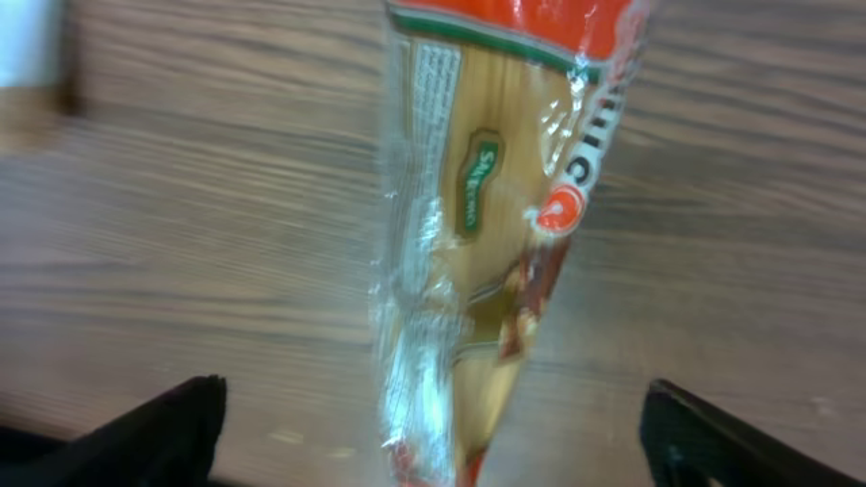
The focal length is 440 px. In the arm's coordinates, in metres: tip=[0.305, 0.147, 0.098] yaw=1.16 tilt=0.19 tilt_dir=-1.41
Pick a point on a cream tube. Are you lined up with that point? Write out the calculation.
Cream tube: at (37, 122)
Where the gripper would land: (461, 246)
Error right in the picture ≈ -0.202 m
Error up in the picture ≈ 0.024 m
Picture right, in the arm's axes = (cos(yaw), sin(yaw)) = (cos(1.16), sin(1.16)) = (0.399, 0.917)
Picture up, in the arm's axes = (-sin(yaw), cos(yaw)) = (-0.917, 0.399)
Move = error right * picture right + error up * picture up = -0.202 * (0.399, 0.917) + 0.024 * (-0.917, 0.399) = (-0.103, -0.176) m
Goal = tip + move = (0.305, 0.147) + (-0.103, -0.176) = (0.202, -0.029) m
Distance to move = sqrt((-0.103)^2 + (-0.176)^2) = 0.204 m
Lined up (within 0.02 m)? 0.204 >= 0.02, so no
